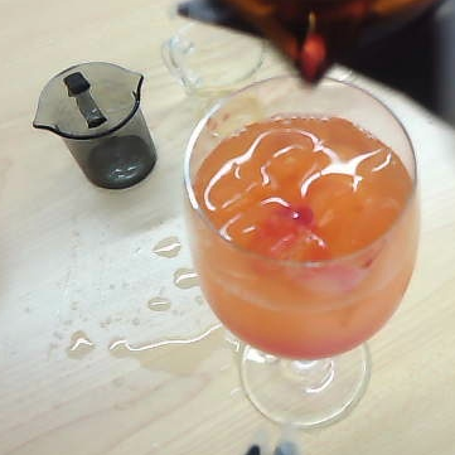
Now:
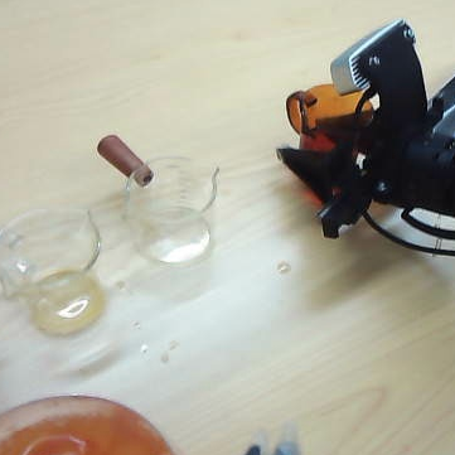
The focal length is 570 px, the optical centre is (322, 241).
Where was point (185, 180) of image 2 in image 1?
hidden
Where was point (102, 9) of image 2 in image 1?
out of view
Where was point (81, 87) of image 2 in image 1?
out of view
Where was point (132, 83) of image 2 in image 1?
out of view
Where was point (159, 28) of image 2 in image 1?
out of view
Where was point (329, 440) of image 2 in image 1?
out of view
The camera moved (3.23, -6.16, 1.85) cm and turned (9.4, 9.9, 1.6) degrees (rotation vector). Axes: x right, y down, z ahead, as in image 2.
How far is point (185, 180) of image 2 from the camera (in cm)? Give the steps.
Match in image 1: hidden, so can't triangulate
Depth ~ 47.0 cm
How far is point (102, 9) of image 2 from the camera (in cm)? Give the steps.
Match in image 1: out of view, so can't triangulate
Depth ~ 59.4 cm
